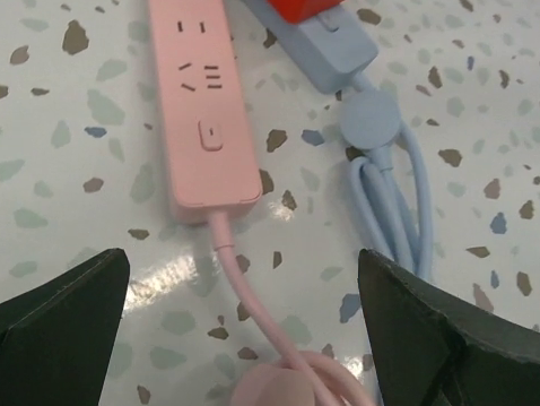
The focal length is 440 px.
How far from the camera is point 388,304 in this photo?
0.380 ft

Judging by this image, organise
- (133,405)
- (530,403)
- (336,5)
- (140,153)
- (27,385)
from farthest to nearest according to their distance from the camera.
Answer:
(336,5), (140,153), (133,405), (27,385), (530,403)

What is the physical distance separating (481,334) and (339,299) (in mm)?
174

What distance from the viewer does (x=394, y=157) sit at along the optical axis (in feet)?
0.986

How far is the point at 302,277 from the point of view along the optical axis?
24.9cm

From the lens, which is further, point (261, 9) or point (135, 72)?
point (261, 9)

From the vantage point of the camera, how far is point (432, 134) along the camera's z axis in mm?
319

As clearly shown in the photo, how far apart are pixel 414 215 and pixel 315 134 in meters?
0.083

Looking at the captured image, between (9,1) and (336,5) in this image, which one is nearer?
(9,1)

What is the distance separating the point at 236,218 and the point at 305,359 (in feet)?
0.277

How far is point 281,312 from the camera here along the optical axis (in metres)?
0.238

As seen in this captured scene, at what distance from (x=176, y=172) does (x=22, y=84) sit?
10.9 cm

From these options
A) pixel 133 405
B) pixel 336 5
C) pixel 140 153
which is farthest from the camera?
pixel 336 5

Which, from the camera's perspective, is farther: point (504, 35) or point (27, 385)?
point (504, 35)

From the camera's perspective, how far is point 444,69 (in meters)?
0.348

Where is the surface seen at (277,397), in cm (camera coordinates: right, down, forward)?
(0.3, 8.0, 18.3)

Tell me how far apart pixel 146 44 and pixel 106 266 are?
0.186m

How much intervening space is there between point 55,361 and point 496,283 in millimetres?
275

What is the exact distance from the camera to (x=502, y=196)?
31.8 centimetres

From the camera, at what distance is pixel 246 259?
242mm

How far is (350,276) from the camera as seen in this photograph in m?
0.258

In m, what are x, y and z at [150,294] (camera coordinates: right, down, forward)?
(-0.059, 0.046, 0.220)

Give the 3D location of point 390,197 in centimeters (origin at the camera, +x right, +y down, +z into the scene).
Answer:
(7.1, -0.3, 26.0)
